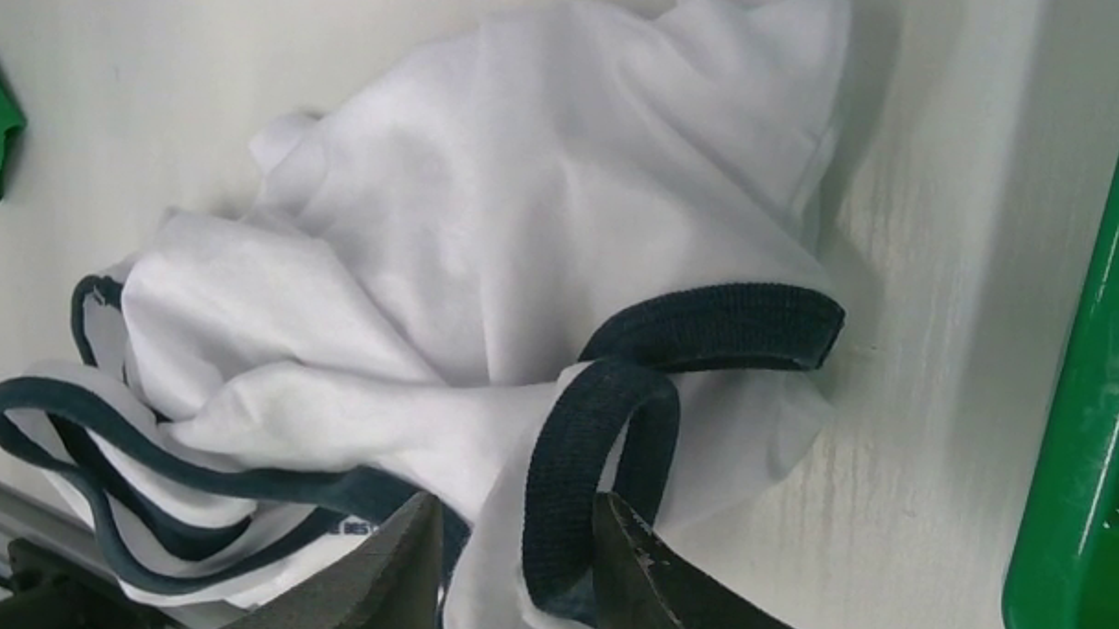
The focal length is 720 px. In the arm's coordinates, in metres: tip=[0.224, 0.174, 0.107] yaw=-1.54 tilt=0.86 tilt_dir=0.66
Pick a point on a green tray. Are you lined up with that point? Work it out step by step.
Green tray: pixel (1062, 587)
Where the gripper would land if lowered vertically: (515, 506)
Gap right in the picture ≈ 0.095 m
Gap up in the picture ≈ -0.007 m
Picture right, in the arm's axes = (cos(yaw), sin(yaw)) = (cos(-1.54), sin(-1.54)) = (0.031, -1.000)
Picture up, in the arm's axes = (-sin(yaw), cos(yaw)) = (1.000, 0.031)
Move = gap right * picture right + gap up * picture up = 0.095 * (0.031, -1.000) + (-0.007) * (1.000, 0.031) = (-0.004, -0.095) m
Goal = tip + move = (0.224, 0.174) + (-0.004, -0.095) = (0.220, 0.079) m
Distance to move = sqrt((-0.004)^2 + (-0.095)^2) = 0.095 m
Lined up (within 0.02 m)? 0.095 >= 0.02, so no
